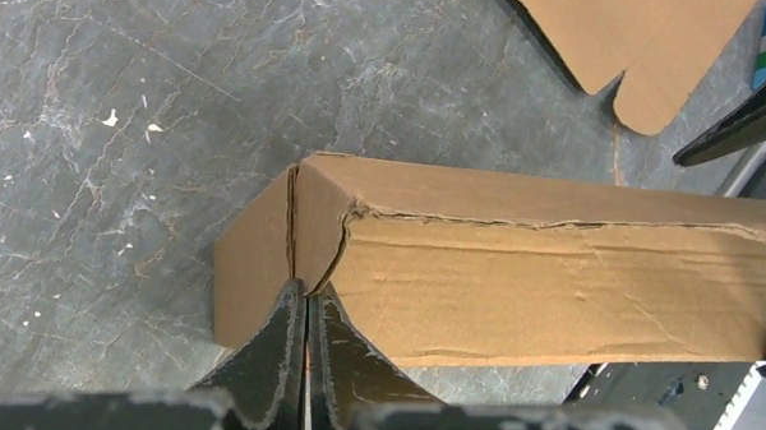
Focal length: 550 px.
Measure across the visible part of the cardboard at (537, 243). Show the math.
Actual size: about 6.5 cm
Opposite edges: (525, 363), (544, 179)
Size in the image = sqrt((544 - 525)^2 + (363 - 179)^2) = 185 px
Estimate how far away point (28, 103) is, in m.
0.31
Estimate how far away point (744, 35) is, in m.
0.51
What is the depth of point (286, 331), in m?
0.10
